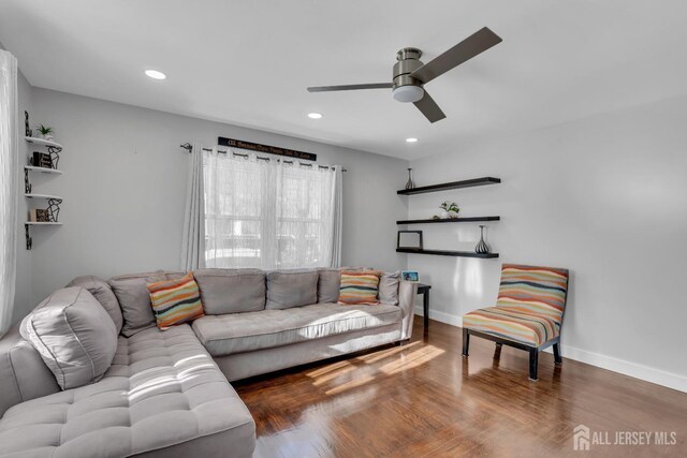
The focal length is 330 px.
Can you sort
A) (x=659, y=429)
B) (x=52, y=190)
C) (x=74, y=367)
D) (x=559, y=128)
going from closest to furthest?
(x=74, y=367), (x=659, y=429), (x=52, y=190), (x=559, y=128)

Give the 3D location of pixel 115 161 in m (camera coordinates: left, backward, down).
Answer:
(2.17, -3.12, -0.64)

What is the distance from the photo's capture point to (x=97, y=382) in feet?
5.60

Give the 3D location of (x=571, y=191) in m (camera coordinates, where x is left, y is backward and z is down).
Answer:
(-2.38, -3.42, -0.39)

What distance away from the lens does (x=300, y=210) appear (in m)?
4.15

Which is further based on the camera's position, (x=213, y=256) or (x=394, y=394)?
(x=213, y=256)

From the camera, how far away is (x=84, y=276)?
2.91m

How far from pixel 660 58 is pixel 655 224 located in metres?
1.46

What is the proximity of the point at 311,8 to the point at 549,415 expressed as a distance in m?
3.01

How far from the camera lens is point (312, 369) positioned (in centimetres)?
298

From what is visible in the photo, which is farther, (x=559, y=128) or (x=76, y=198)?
(x=559, y=128)

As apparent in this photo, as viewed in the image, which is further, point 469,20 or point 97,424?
point 469,20

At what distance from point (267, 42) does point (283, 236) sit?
2343mm

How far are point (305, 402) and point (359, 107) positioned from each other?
258 cm

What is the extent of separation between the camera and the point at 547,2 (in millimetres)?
1683

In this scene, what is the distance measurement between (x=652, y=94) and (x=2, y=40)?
4.84 m

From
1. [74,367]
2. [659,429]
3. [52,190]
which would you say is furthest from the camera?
[52,190]

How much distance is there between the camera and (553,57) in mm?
2203

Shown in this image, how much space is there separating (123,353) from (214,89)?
2.15 m

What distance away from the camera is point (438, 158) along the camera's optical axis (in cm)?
488

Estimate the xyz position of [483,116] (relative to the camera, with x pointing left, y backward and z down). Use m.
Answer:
(-1.43, -3.34, -1.15)

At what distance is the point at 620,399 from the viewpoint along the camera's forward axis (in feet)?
8.39

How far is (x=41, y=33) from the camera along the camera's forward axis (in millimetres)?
2035
